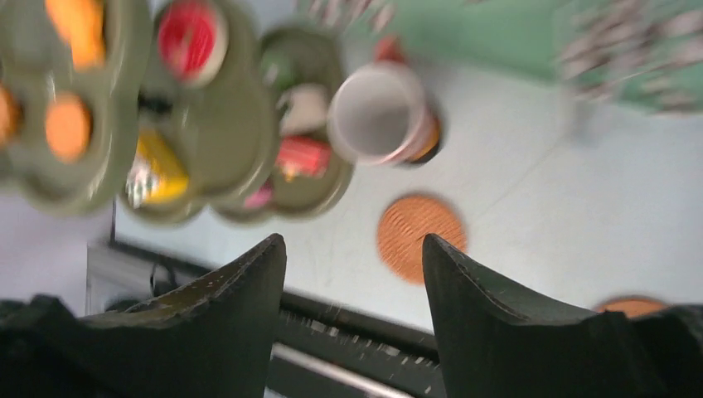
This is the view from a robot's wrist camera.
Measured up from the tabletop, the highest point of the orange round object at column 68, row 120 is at 25.7 cm.
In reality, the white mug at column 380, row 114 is 8.9 cm wide.
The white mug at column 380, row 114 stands 10.6 cm high.
